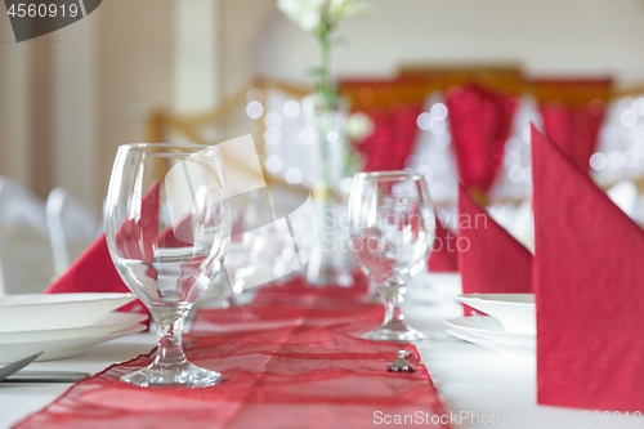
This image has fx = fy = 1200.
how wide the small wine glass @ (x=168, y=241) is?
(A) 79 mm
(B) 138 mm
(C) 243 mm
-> A
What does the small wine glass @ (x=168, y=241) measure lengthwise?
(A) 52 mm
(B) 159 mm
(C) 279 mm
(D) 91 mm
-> B
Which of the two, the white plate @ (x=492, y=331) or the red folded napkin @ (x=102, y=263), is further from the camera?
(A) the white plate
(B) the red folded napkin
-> B
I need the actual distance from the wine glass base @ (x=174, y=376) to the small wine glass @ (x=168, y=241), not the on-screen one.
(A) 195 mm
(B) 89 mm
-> B
